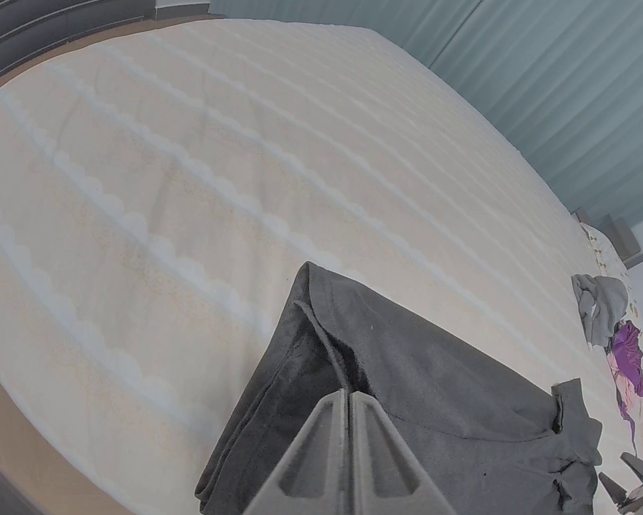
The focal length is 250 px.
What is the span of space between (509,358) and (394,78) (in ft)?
2.323

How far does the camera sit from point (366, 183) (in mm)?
298

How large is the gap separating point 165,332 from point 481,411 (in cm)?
27.9

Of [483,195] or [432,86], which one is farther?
[432,86]

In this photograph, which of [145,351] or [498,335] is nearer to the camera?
[145,351]

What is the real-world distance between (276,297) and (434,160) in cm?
38.3

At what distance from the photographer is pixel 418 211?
315 mm

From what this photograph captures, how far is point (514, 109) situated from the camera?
1040mm

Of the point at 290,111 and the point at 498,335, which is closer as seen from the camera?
the point at 498,335

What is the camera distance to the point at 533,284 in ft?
1.210

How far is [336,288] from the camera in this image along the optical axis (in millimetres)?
202

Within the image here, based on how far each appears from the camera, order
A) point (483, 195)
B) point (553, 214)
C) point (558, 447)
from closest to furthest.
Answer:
1. point (558, 447)
2. point (483, 195)
3. point (553, 214)

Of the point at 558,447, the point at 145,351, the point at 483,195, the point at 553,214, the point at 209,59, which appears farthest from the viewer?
the point at 553,214

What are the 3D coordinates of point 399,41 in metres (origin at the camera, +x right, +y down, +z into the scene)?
(0.390, -1.177, 1.092)

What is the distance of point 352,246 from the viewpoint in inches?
9.55

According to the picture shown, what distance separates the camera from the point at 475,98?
1.111 m

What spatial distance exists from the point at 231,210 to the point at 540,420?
1.408 feet

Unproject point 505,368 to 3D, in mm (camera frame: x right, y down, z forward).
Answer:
(209, 127, 230)

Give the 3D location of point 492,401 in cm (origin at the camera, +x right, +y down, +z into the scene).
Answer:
(17.2, 14.8, 20.2)

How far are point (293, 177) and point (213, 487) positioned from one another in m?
0.258

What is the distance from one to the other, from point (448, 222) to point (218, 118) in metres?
0.323

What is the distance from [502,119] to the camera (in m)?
1.108

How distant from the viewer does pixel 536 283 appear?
0.380 meters
